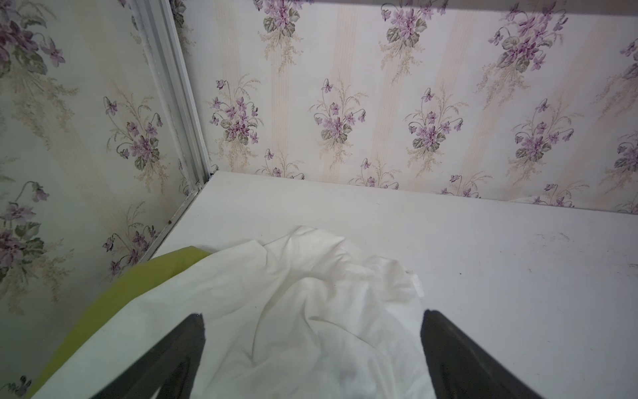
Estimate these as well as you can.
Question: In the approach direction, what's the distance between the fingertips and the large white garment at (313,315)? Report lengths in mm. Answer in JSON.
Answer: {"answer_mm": 101}

